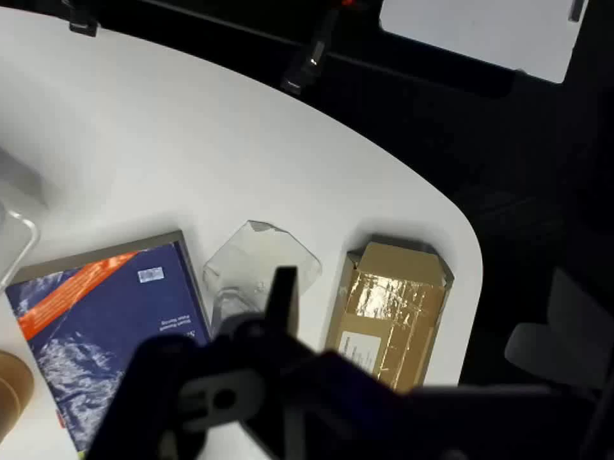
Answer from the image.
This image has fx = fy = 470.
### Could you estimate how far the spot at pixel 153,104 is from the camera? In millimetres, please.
about 534 millimetres

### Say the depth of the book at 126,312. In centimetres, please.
about 55 centimetres

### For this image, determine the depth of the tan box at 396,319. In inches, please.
about 24 inches

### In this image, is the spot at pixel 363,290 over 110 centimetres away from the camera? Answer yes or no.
no

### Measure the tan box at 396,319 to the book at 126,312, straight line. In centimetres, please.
about 33 centimetres

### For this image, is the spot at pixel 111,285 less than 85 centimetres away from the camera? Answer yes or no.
yes

